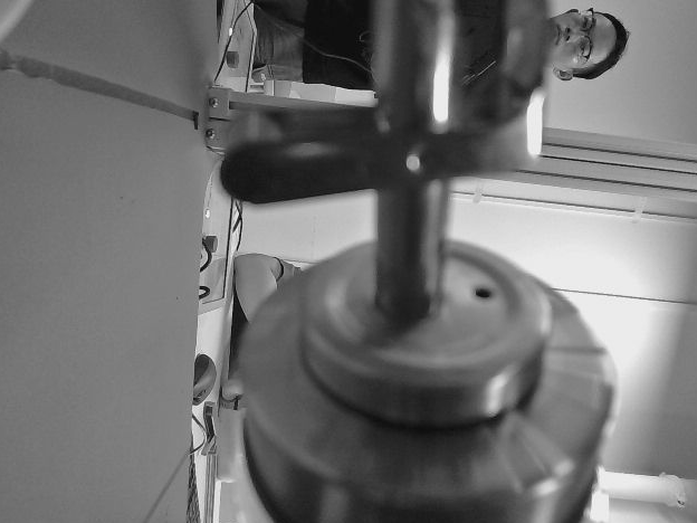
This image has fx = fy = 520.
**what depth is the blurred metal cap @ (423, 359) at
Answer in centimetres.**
approx. 11.3 cm

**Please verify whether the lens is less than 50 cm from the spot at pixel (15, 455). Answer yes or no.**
yes

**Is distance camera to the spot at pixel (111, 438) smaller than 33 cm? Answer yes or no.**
no

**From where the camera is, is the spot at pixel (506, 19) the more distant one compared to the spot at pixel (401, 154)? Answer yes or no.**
yes

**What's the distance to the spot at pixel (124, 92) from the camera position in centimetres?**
approx. 36.3 cm

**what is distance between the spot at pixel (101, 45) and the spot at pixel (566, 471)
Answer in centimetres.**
approx. 34.6 cm

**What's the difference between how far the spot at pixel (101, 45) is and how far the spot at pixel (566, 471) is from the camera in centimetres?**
approx. 21.8 cm

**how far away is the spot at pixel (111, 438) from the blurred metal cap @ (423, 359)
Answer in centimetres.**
approx. 37.6 cm

